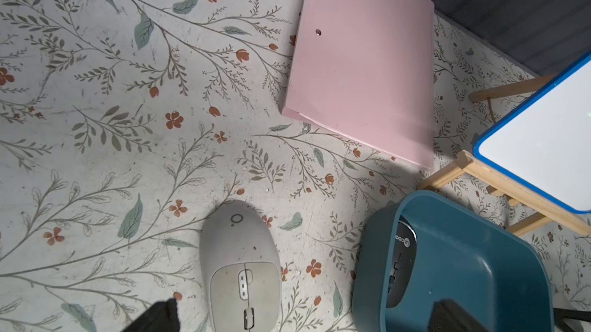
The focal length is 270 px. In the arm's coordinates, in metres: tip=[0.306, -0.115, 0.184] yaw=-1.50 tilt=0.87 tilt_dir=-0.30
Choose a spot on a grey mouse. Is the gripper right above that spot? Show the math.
Grey mouse: at (241, 274)
Going straight down, the gripper lands at: (232, 282)
Gap right in the image ≈ 0.006 m
Gap up in the image ≈ 0.006 m
Image right, in the arm's axes = (cos(yaw), sin(yaw)) = (cos(-1.50), sin(-1.50)) = (0.071, -0.997)
Image up, in the arm's axes = (-sin(yaw), cos(yaw)) = (0.997, 0.071)
Move = gap right × image right + gap up × image up = 0.006 × (0.071, -0.997) + 0.006 × (0.997, 0.071) = (0.006, -0.006) m
Goal = tip + move = (0.306, -0.115) + (0.006, -0.006) = (0.312, -0.121) m
Distance to move = √(0.006² + (-0.006)²) = 0.008 m
Lined up (within 0.02 m)? 0.008 < 0.02, so yes
